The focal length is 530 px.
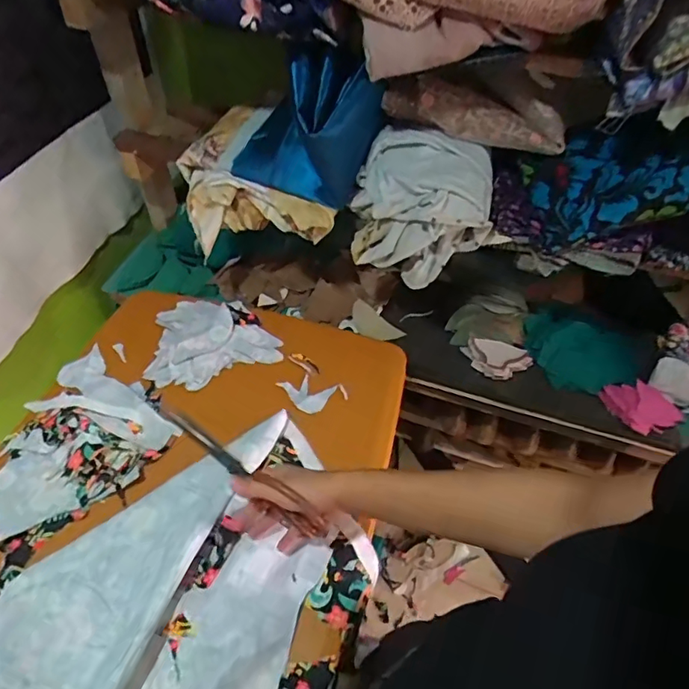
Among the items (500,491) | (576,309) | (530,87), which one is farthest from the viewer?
(576,309)

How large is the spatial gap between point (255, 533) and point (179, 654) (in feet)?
0.43

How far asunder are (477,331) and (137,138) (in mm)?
674

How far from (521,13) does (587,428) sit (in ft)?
2.02

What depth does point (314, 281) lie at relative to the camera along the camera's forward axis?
3.384 ft

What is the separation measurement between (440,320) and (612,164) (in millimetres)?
374

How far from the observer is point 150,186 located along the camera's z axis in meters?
1.11

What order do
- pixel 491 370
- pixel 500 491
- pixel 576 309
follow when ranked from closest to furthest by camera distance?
pixel 500 491
pixel 491 370
pixel 576 309

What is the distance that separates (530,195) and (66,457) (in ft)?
2.31

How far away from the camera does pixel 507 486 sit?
17.12 inches

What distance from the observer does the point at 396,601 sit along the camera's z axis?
1.26m

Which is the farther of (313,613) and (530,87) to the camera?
(530,87)

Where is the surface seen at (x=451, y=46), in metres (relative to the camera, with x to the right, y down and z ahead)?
(0.123, -0.340, 0.602)

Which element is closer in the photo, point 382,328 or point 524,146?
point 524,146

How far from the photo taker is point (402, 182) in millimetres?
713

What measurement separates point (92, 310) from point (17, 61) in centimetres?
48.6

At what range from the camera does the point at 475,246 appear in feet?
2.46

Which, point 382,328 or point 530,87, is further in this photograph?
point 382,328

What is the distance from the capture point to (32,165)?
906mm

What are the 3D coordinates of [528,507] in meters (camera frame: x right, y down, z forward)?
(0.147, 0.130, 0.420)

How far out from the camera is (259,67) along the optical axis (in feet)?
2.56

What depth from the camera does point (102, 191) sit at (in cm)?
106.1

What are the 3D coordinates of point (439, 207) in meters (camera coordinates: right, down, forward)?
(0.125, -0.181, 0.696)
